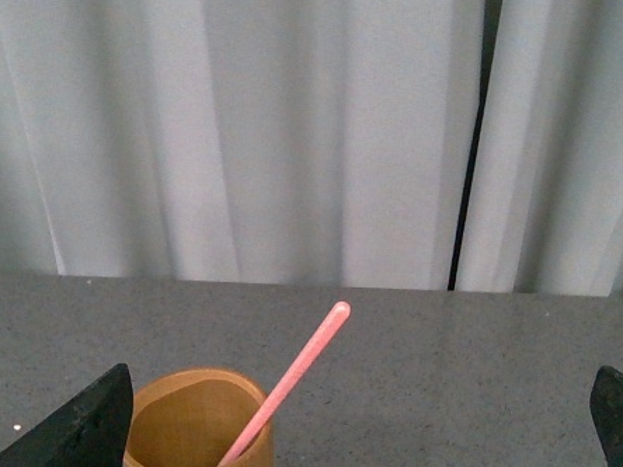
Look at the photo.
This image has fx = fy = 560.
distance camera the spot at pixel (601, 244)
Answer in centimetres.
60.8 cm
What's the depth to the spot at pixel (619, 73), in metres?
0.536 m
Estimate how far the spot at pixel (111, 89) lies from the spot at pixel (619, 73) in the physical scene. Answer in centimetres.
49.8 cm
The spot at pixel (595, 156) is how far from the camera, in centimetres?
57.6 cm
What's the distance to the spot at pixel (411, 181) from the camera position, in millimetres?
576 mm
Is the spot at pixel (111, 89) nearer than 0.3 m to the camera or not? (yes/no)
no
